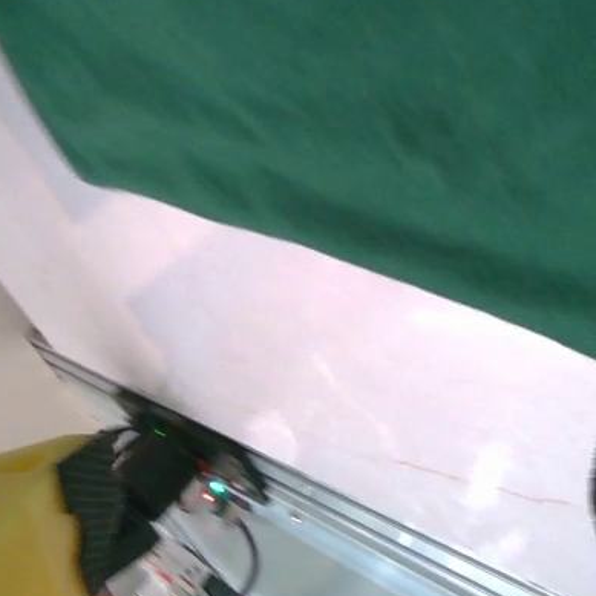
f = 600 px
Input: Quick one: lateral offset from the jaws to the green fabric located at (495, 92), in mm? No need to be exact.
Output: 31 right
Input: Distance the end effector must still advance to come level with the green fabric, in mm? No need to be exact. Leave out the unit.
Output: 66
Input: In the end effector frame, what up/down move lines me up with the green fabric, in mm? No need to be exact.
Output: 44 up
